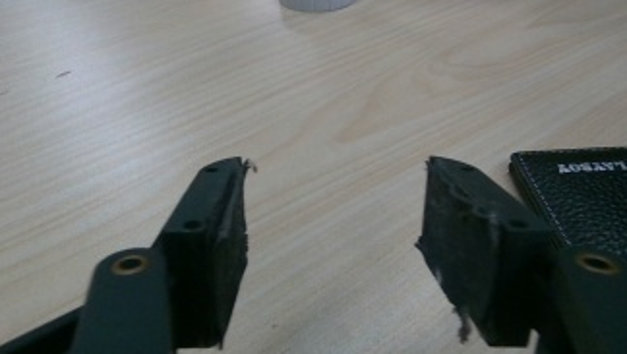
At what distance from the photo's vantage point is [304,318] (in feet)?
0.412

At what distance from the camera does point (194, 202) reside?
81 mm

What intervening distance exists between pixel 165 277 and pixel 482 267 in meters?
0.054

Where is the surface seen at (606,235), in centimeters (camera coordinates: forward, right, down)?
(13.4, 9.2, 1.8)

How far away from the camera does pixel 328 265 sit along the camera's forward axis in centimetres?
13.9

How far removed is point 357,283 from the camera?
13.4 cm

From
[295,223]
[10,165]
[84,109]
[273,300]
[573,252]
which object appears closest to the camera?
[573,252]

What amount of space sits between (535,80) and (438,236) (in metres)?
0.158

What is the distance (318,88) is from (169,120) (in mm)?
76

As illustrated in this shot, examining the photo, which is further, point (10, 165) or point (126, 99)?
point (126, 99)

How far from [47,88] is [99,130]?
62 millimetres

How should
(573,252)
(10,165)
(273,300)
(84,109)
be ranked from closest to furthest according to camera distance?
(573,252) < (273,300) < (10,165) < (84,109)

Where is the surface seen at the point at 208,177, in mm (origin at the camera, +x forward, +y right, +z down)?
(92, -23, 0)

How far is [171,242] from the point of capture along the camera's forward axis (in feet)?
0.234

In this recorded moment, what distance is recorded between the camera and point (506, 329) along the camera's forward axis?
0.076 m

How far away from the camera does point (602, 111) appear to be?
19.2 cm

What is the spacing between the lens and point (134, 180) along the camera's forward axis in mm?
171

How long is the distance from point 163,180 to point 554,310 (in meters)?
0.145

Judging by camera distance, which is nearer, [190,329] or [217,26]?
[190,329]

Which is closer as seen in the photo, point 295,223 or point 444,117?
point 295,223

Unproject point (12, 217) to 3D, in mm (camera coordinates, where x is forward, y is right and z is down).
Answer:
(158, -116, 16)

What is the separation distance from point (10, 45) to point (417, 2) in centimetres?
27.7

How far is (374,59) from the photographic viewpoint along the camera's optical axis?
0.768 feet
